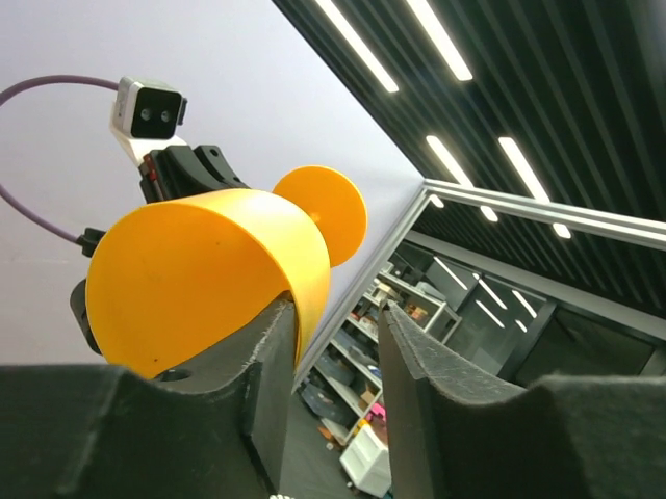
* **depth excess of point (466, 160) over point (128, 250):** 3.19 meters
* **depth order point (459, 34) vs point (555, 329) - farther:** point (555, 329)
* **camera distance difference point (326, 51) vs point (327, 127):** 2.44 meters
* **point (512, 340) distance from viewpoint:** 4.28 meters
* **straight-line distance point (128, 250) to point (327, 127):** 0.77 meters
